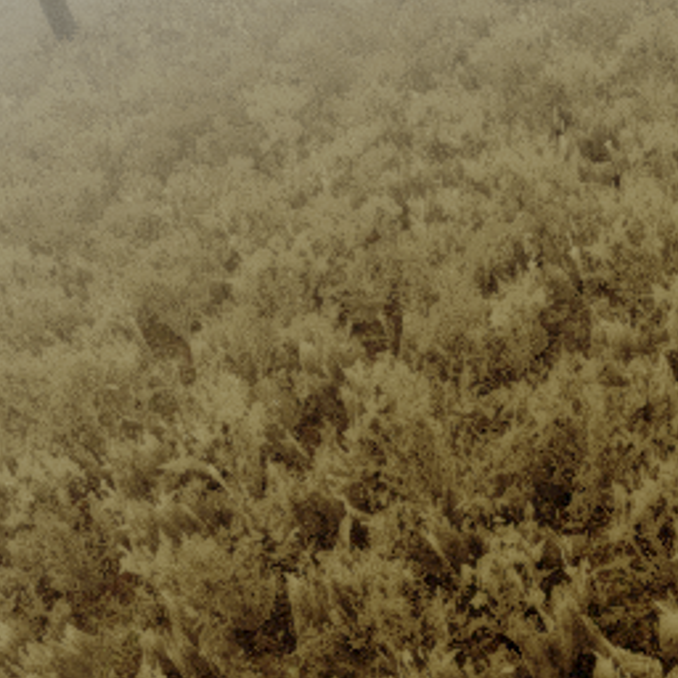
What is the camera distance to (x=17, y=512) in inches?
201

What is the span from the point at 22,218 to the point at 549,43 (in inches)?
220

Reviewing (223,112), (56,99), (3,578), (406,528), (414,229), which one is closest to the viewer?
(406,528)

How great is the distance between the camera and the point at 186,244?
23.1 ft

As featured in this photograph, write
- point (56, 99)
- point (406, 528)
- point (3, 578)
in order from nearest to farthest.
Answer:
point (406, 528), point (3, 578), point (56, 99)

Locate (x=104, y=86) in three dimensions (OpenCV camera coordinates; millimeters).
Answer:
(-3304, -3705, 12749)

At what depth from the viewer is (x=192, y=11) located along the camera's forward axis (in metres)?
13.7

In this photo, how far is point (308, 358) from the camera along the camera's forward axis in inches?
201

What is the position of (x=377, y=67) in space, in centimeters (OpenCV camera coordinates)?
(42, -278, 853)

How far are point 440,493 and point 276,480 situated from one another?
79cm

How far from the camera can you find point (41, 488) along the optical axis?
479 cm

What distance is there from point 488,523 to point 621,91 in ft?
15.8

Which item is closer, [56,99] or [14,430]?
[14,430]

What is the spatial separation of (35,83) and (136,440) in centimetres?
942

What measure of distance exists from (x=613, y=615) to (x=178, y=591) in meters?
1.78

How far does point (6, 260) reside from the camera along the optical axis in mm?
7251

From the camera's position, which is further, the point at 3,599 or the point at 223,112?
the point at 223,112

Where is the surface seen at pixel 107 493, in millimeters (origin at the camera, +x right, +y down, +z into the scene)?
(-1215, 825, 4897)

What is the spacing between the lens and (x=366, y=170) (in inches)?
286

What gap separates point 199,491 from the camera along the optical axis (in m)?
4.49

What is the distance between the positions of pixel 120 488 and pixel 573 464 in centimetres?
236

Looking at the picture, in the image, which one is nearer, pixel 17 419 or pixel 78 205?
pixel 17 419

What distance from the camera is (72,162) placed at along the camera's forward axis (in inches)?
355
